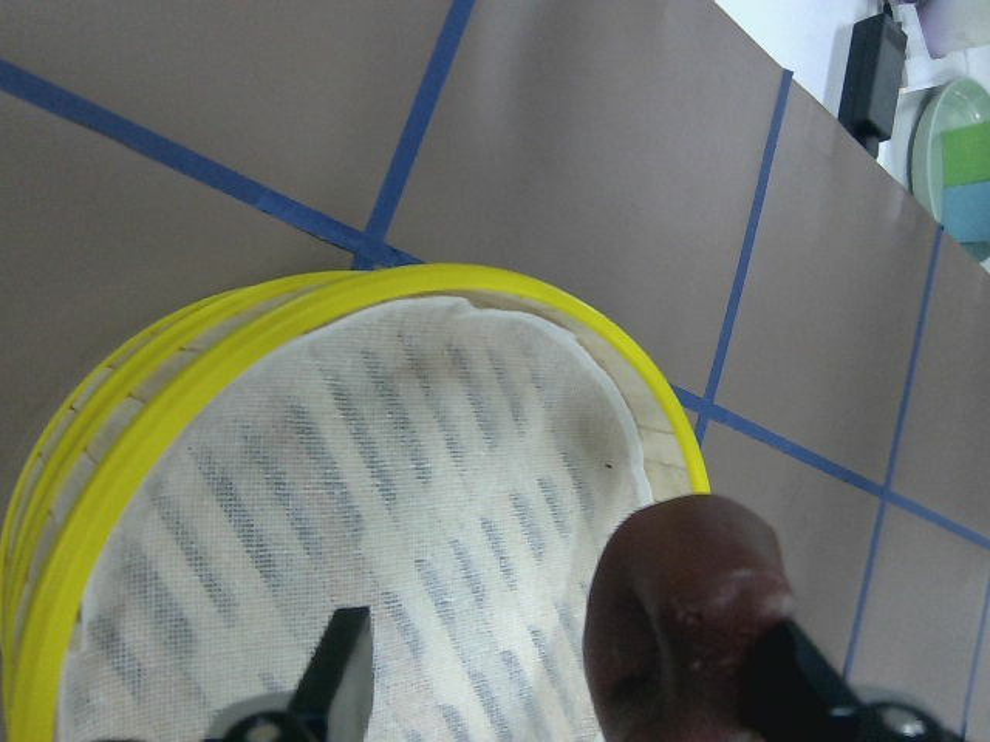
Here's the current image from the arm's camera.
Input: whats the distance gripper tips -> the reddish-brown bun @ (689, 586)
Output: 0.032 metres.
